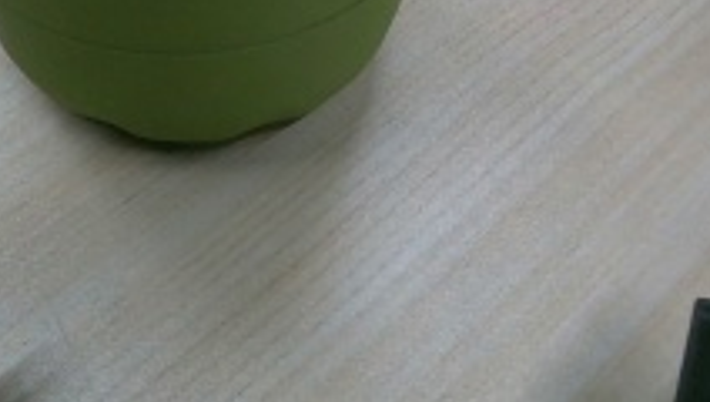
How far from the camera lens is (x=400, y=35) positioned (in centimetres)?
13.8

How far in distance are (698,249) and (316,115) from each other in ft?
0.210

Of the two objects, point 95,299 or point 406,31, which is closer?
point 95,299

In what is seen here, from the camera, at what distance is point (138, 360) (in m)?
0.098

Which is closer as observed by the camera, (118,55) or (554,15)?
(118,55)

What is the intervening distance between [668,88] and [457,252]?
0.174 ft

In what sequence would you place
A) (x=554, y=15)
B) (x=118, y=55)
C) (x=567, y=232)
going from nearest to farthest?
(x=118, y=55) < (x=567, y=232) < (x=554, y=15)

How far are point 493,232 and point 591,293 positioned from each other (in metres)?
0.017

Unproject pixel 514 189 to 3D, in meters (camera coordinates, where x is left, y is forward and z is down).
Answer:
(-0.025, 0.122, -0.002)

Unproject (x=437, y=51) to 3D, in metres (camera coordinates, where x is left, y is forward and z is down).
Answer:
(-0.014, 0.137, -0.026)

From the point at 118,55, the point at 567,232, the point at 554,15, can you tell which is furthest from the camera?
the point at 554,15

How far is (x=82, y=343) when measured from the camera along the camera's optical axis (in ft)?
0.324

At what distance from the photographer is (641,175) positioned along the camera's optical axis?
0.127m

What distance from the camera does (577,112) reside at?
0.133m

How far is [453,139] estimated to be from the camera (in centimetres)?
12.7

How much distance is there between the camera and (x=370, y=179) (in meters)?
0.120

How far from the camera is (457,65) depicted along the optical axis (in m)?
0.136

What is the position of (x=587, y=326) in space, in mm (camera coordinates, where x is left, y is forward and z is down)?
(-34, 110, 19)

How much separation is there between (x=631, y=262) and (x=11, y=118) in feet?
0.337

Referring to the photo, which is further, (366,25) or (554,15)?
(554,15)

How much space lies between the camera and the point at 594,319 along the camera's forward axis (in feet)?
0.365

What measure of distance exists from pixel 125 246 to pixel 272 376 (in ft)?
0.101
